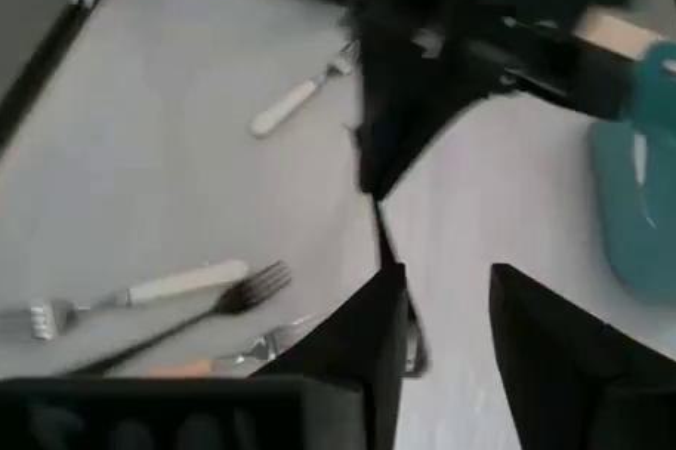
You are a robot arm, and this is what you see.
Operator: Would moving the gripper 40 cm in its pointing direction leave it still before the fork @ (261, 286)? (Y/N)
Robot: N.
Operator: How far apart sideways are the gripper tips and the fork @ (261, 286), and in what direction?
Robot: 12.3 cm left.
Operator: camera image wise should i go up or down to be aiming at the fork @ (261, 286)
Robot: Down.
